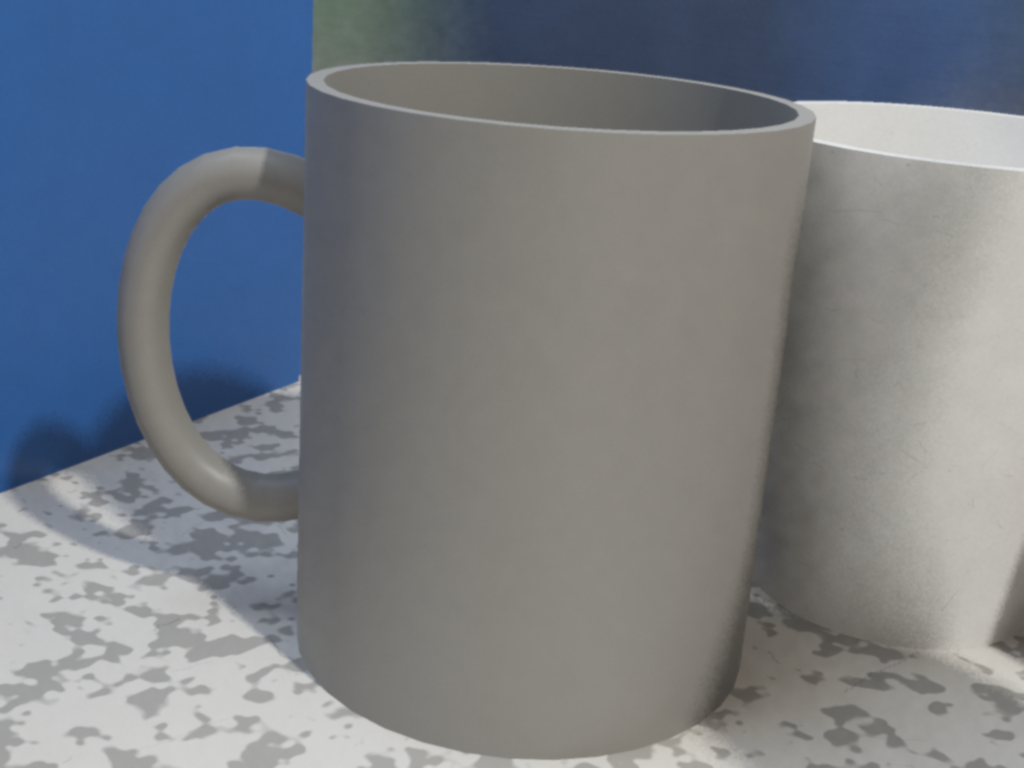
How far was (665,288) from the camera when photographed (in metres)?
0.21

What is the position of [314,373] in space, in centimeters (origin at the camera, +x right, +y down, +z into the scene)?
(-3.5, -0.2, 24.2)

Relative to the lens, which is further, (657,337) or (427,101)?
(427,101)

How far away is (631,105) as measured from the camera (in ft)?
0.94

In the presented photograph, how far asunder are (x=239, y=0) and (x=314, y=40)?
26.8cm

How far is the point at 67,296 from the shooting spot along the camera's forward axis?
0.33m

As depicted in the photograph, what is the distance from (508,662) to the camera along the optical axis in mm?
233

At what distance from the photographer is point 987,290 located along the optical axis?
0.821 ft

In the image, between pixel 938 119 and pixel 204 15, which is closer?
pixel 938 119

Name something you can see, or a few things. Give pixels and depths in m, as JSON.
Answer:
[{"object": "mug", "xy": [510, 389], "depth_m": 0.217}]

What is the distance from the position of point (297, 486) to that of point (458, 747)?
2.46 inches

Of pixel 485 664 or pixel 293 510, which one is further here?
pixel 293 510

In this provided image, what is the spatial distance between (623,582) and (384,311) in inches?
2.40

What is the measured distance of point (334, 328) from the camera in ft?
0.76

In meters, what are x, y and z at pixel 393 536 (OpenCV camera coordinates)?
(-0.020, 0.026, 0.233)

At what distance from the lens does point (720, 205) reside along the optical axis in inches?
8.45

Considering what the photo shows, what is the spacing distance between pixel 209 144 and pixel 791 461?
0.18m

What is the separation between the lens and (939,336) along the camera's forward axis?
256 mm
